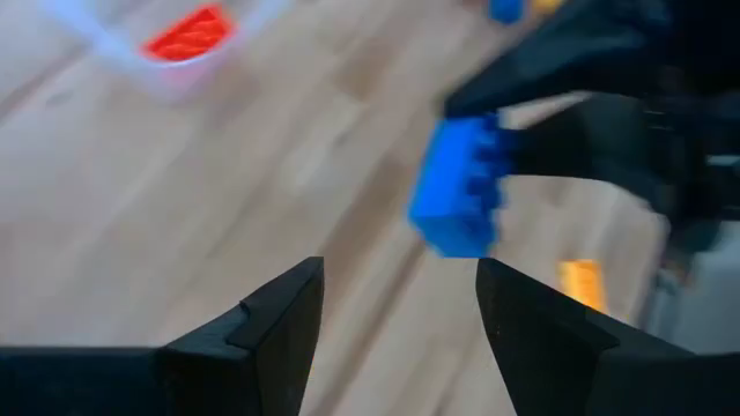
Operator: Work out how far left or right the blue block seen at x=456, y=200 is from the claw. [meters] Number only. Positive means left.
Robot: -0.018
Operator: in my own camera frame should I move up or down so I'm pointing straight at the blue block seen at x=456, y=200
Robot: up
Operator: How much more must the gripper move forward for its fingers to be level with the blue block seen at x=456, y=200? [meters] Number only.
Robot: 0.026
